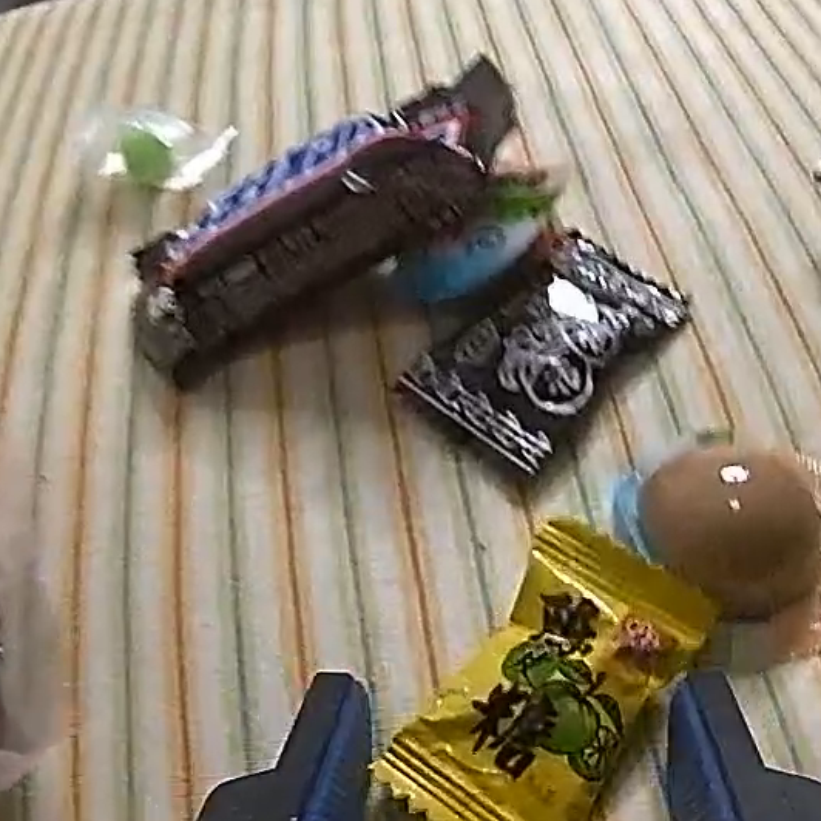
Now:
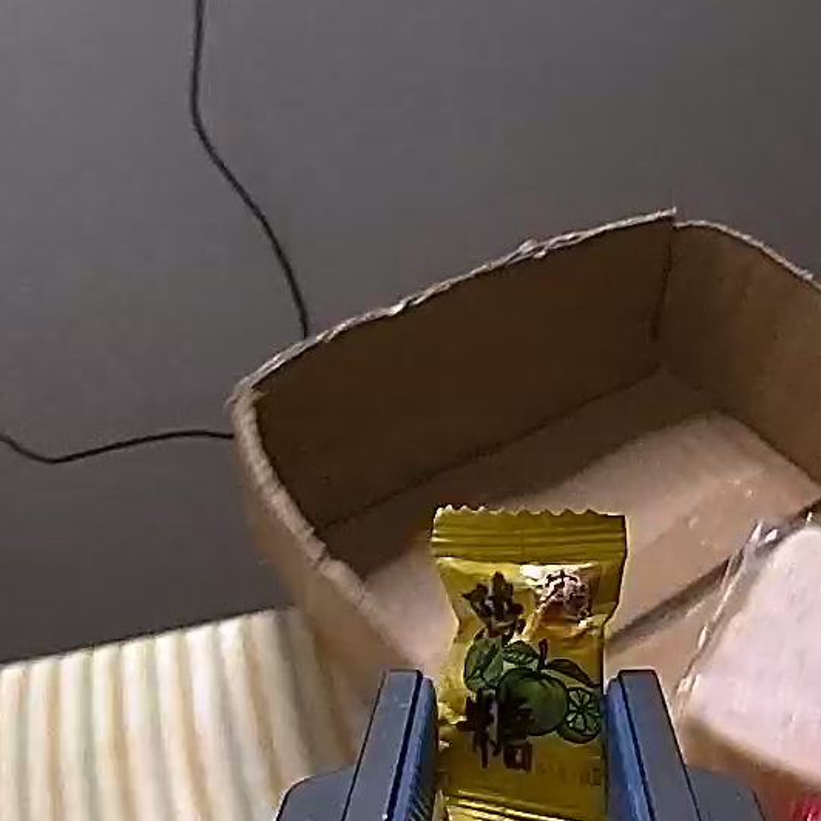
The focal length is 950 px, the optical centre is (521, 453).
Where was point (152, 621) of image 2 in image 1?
hidden
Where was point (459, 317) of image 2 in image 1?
out of view
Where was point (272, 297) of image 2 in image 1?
out of view
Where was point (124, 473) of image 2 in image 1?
hidden
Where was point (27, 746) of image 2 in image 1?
out of view
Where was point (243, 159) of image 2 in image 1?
out of view
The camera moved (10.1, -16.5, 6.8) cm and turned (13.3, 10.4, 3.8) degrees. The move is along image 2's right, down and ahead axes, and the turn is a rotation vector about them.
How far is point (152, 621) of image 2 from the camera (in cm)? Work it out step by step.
In image 1: hidden, so can't triangulate
Depth ≈ 65.1 cm
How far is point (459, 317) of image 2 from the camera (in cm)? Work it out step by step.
In image 1: out of view, so can't triangulate
Depth ≈ 26.6 cm
